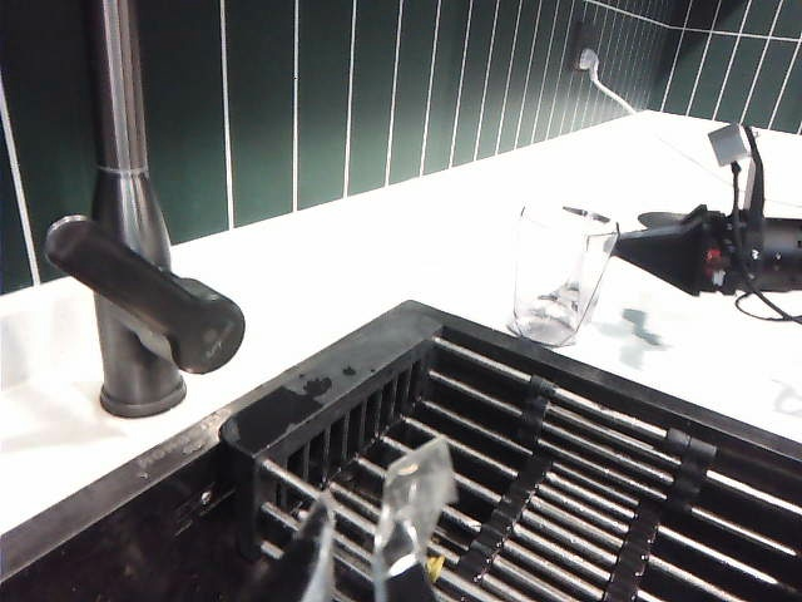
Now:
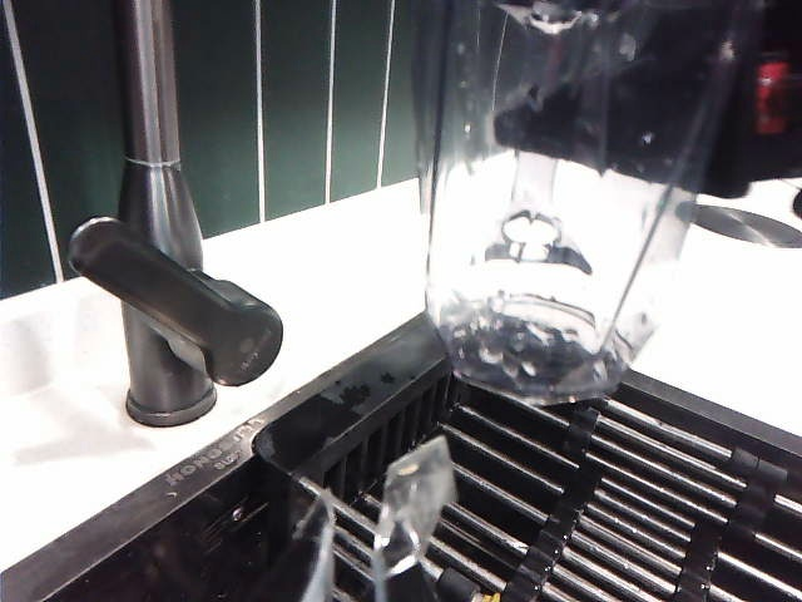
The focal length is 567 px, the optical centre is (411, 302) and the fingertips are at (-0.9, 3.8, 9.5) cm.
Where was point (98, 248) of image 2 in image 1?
[72, 244]
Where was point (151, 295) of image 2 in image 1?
[120, 287]
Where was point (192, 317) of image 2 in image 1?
[158, 308]
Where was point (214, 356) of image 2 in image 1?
[180, 346]
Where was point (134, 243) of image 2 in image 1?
[105, 240]
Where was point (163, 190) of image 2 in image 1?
[132, 194]
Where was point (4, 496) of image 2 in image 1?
out of view
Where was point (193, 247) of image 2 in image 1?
[161, 247]
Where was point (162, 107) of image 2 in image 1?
[130, 119]
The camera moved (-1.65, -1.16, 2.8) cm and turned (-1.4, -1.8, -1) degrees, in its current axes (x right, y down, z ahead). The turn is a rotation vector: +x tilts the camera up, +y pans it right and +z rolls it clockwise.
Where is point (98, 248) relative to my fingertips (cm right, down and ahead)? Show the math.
Match in image 1: (72, 244)
Lens distortion: small
With the camera's turn undone = (72, 244) rotated by (1.4, 1.8, 1) degrees = (96, 225)
Parallax in y = 225 - 248 = -23 px
Pixels from centre = 225 - 302 = -77 px
Depth = (focal length · move down - pixels from centre · move ahead) / parallax = (567 · (-1.16) - (-77) · 2.8) / (-23) = (-657.72 - (-215.6)) / (-23) = -442.12 / (-23) = 19.2 cm
Right of the camera = (x - centre x) · depth / focal length = (98 - 411) · 19.2 / 567 = -10.6 cm
Down from the camera = (y - centre y) · depth / focal length = (248 - 302) · 19.2 / 567 = -1.8 cm
Offset = (right, down, depth) - fingertips = (-10.6, -1.8, 19.2) - (-0.9, 3.8, 9.5) = (-9.7, -5.6, 9.7) cm
Between the fingers? no
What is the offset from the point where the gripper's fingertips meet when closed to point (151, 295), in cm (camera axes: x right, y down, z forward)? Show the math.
Match in image 1: (120, 287)
Lens distortion: small
With the camera's turn undone = (120, 287) rotated by (1.4, 1.8, 1) degrees = (142, 269)
Parallax in y = 269 - 295 = -26 px
Pixels from centre = 269 - 302 = -33 px
Depth = (focal length · move down - pixels from centre · move ahead) / parallax = (567 · (-1.16) - (-33) · 2.8) / (-26) = (-657.72 - (-92.4)) / (-26) = -565.32 / (-26) = 21.7 cm
Right of the camera = (x - centre x) · depth / focal length = (151 - 411) · 21.7 / 567 = -10.0 cm
Down from the camera = (y - centre y) · depth / focal length = (295 - 302) · 21.7 / 567 = -0.3 cm
Offset = (right, down, depth) - fingertips = (-10.0, -0.3, 21.7) - (-0.9, 3.8, 9.5) = (-9.1, -4.1, 12.2) cm
Between the fingers? no
